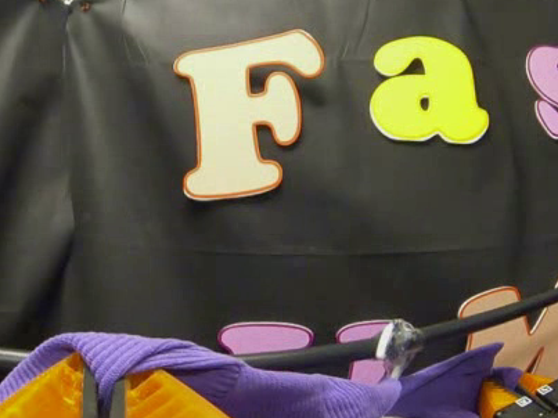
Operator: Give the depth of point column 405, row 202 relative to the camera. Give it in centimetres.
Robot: roughly 70.6 cm
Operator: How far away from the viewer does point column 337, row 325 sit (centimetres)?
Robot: roughly 68.6 cm
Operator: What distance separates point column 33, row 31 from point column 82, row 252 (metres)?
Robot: roughly 0.468 m
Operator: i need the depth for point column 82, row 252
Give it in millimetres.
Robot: roughly 692 mm
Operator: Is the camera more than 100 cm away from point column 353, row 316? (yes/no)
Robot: no
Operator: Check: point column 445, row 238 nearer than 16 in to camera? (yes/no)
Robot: no
